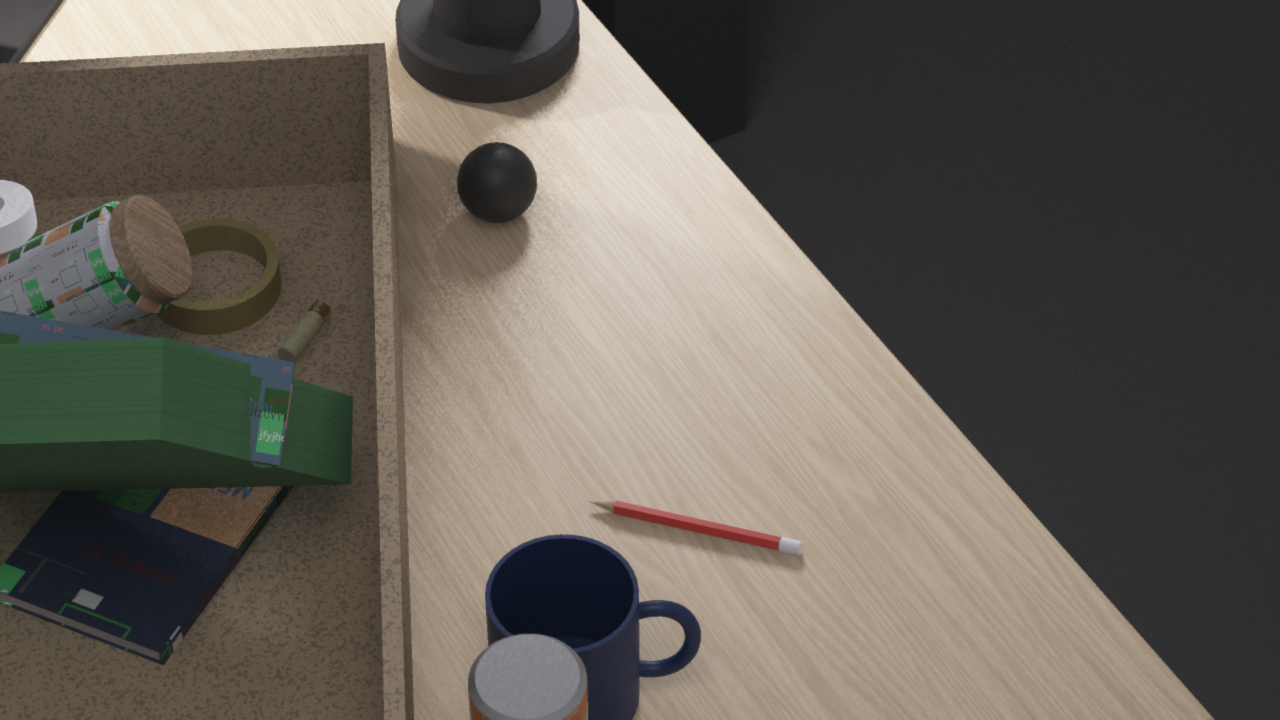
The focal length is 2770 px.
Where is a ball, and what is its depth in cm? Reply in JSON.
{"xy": [496, 182], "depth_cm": 192.1}
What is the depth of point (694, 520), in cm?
175.6
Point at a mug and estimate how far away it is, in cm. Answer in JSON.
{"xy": [584, 611], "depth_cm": 167.7}
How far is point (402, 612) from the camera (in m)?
1.57
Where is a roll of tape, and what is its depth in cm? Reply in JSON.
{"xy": [236, 306], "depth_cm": 186.7}
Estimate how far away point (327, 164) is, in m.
1.97
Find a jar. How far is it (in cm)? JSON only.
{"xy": [100, 267], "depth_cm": 176.1}
